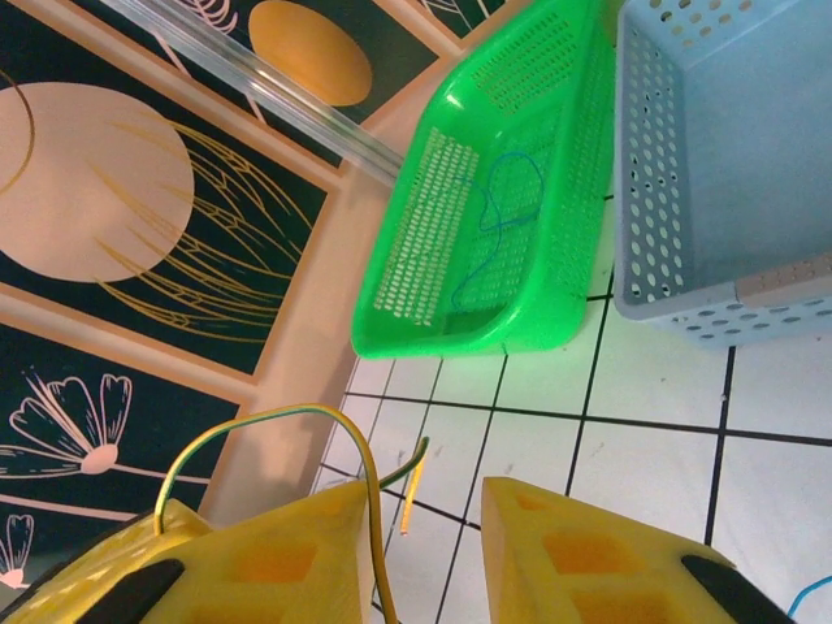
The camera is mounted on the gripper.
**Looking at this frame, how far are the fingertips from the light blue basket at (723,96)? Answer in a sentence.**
The light blue basket is located 0.430m from the end effector's fingertips.

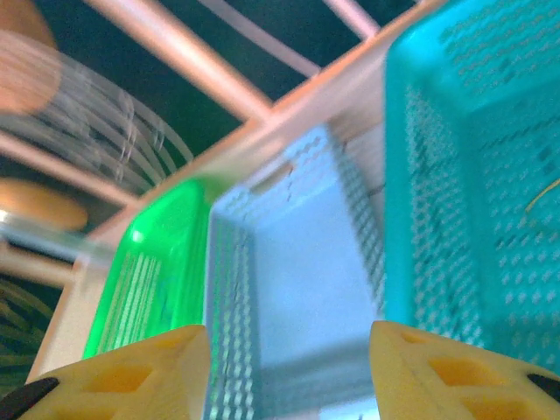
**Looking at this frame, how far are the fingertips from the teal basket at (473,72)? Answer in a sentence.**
The teal basket at (473,72) is located 0.347m from the end effector's fingertips.

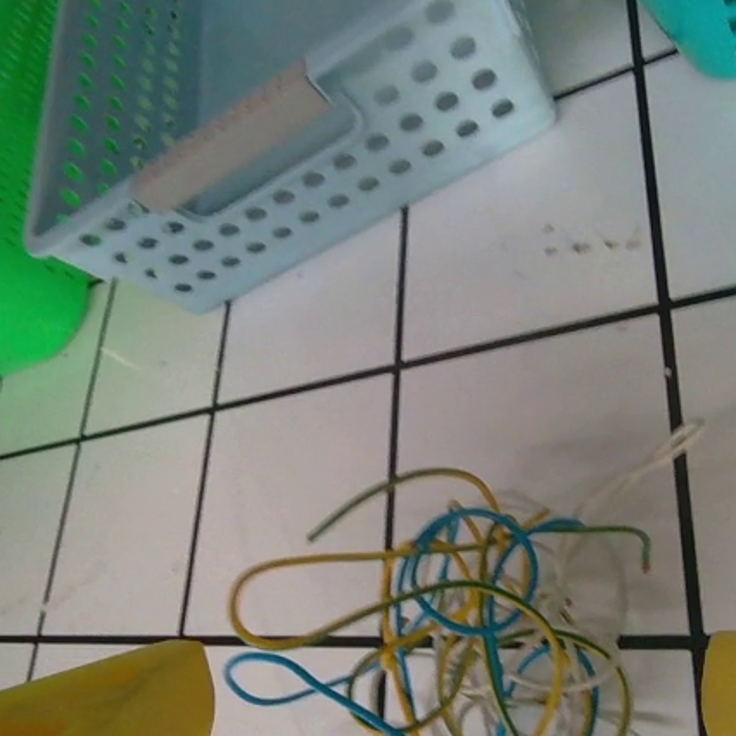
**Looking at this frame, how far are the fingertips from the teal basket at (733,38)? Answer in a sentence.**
The teal basket at (733,38) is located 0.201m from the end effector's fingertips.

